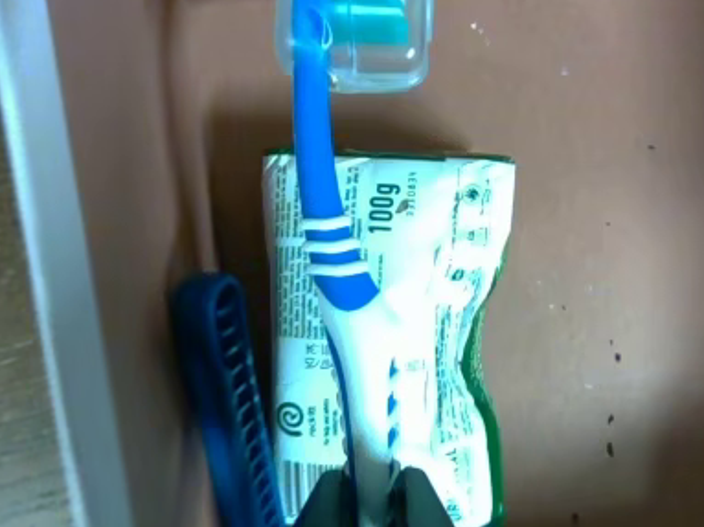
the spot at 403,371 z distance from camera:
12.3 cm.
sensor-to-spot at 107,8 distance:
9.4 cm.
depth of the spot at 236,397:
11.5 cm.
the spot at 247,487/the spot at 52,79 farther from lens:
The spot at 247,487.
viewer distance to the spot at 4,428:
16.3 cm.
